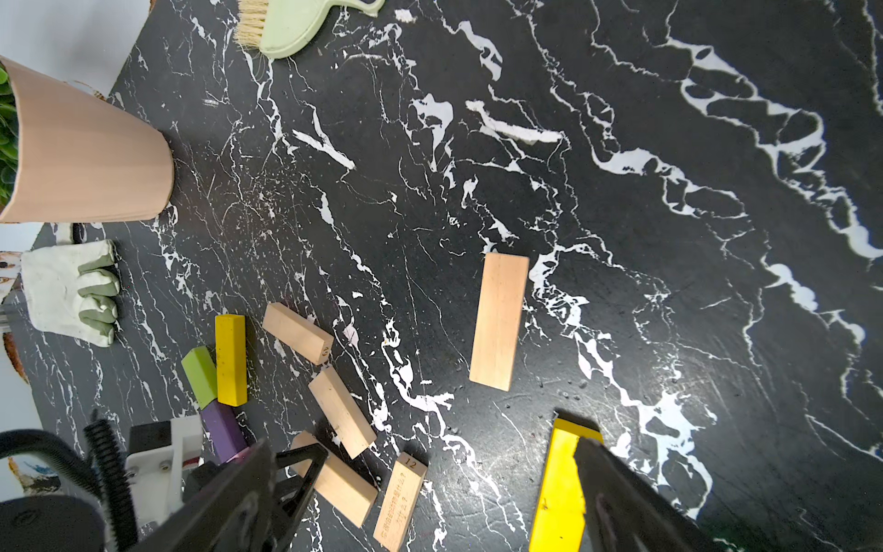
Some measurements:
sideways offset of the yellow block seen at <228, 323> from fingertips (inches; count left as positive) = 8
end effector lateral offset to the plain tan wooden block seen at <504, 278> (inches; positive means left) = -2
end effector lateral offset to the purple block seen at <219, 416> (inches; positive means left) = 9
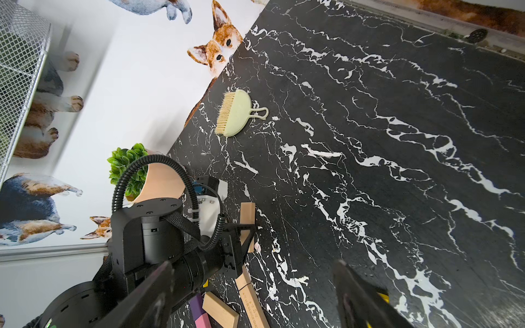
sideways offset of the purple block seen at <195, 306> from fingertips (inches; count left as positive) = 5
end effector lateral offset to the plain tan wooden block seen at <217, 309> (inches; use signs: + is left) = 3
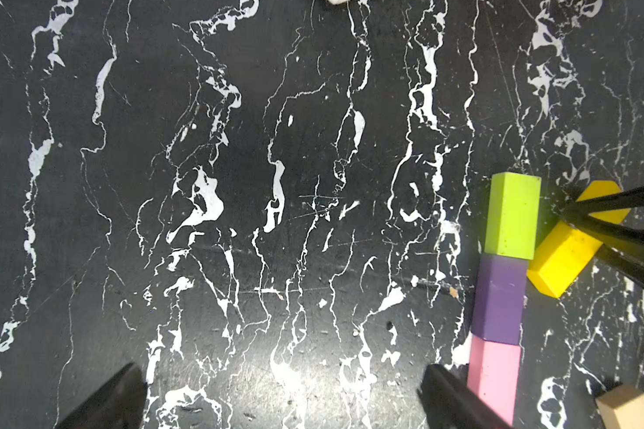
sideways offset of the pink block seen at <494, 358> from fingertips (inches; use signs: + is left) = -6
end effector lateral offset to the tan block seen at <625, 409> (inches; count left as positive) = -10
